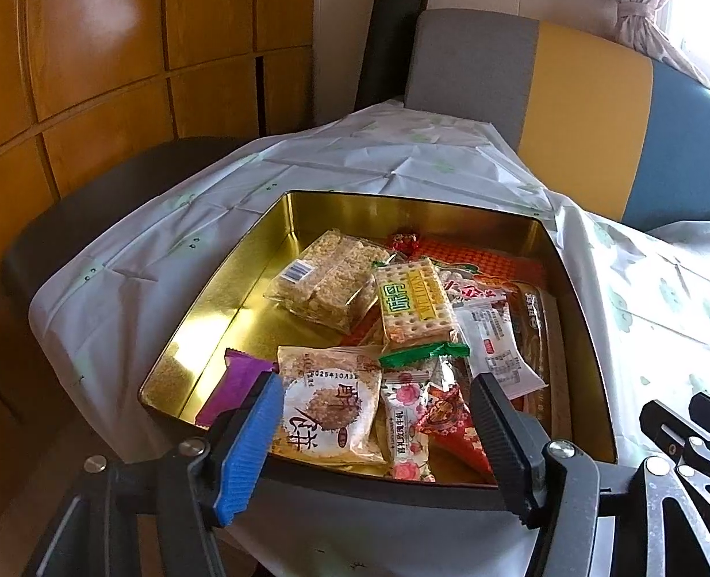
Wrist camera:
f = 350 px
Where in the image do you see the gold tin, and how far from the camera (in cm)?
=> (x=240, y=284), 30 cm
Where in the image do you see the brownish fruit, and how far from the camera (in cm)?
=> Not in the image
